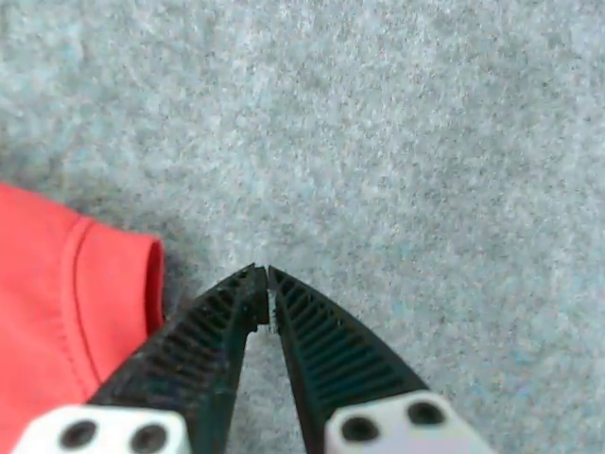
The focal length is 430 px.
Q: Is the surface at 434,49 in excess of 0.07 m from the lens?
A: Yes.
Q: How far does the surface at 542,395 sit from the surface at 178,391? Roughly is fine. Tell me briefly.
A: Just about 0.14 m.
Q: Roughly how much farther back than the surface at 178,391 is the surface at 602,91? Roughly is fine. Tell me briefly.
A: My estimate is 0.08 m.
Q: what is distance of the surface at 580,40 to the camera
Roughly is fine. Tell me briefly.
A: Somewhere near 0.16 m.
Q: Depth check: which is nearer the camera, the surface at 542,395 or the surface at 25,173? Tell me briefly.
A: That would be the surface at 25,173.
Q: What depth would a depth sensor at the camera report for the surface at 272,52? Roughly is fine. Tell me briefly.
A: It's 0.14 m away.
